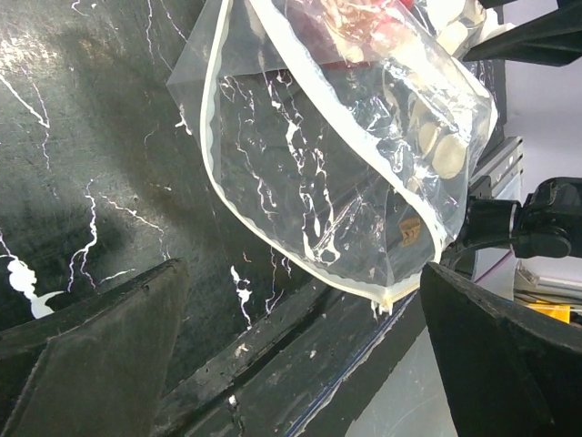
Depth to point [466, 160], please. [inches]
Looks like 7.4 in.
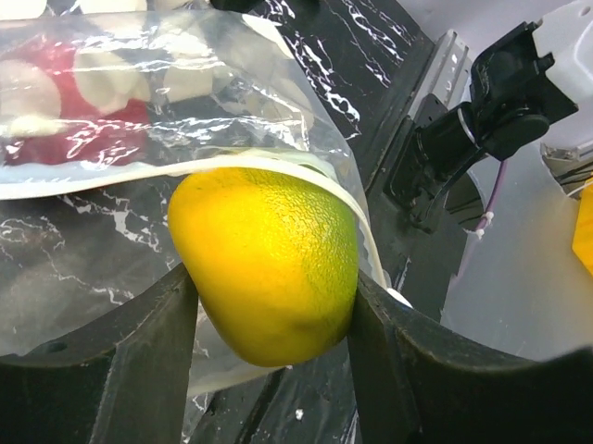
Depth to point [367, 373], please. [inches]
Looks like 4.3 in.
